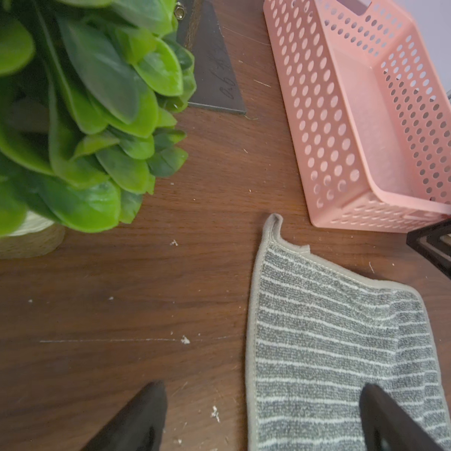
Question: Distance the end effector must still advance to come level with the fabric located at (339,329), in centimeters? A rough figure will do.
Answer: 11 centimeters.

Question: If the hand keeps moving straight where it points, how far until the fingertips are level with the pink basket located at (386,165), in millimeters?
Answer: 320 millimeters.

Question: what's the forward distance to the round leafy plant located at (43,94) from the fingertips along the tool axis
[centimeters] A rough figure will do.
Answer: 2 centimeters.

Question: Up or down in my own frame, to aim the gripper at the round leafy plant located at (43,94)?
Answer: Up.

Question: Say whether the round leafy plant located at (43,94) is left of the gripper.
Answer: Yep.

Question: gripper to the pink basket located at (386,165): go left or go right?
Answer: Right.

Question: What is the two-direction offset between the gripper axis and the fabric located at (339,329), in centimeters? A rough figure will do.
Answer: 7 centimeters to the right; 9 centimeters down.

